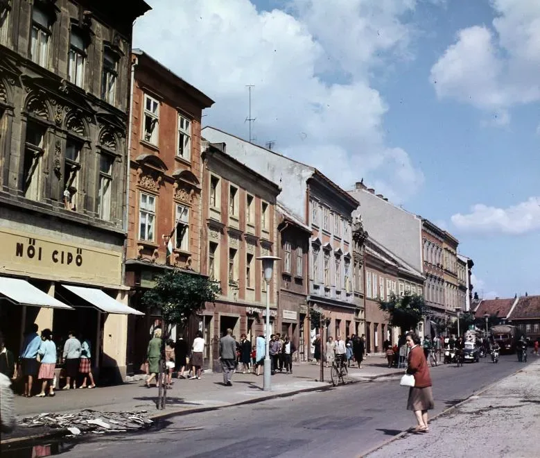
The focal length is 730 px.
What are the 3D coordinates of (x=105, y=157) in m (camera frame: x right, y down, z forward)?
(-5.47, -2.38, 24.09)

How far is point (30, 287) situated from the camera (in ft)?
62.5

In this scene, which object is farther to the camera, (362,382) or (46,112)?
(362,382)

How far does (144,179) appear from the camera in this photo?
26.0 m

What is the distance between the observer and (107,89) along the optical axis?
79.7 ft

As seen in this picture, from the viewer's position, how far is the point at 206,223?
1211 inches

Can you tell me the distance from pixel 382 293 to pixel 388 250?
12236 mm

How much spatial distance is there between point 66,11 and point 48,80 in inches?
101

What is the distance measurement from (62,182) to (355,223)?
34608mm

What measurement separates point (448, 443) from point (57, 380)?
1334 cm

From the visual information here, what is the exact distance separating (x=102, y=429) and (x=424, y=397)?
18.5 feet

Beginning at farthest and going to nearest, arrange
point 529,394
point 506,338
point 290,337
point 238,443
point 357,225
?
point 506,338, point 357,225, point 290,337, point 529,394, point 238,443

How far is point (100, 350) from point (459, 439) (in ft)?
48.5

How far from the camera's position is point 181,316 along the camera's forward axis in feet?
80.0

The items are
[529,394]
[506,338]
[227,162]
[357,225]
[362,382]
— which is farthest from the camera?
[506,338]

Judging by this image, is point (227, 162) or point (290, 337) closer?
point (227, 162)

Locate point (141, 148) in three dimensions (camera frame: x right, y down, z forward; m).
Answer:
(-4.61, -2.89, 25.95)

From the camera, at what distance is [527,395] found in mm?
20125

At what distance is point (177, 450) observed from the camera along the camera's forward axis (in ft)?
35.2

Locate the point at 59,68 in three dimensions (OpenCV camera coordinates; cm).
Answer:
(-622, -475, 2150)

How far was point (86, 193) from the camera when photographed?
22.7 metres

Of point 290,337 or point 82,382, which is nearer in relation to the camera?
point 82,382

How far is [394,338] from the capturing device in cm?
6128
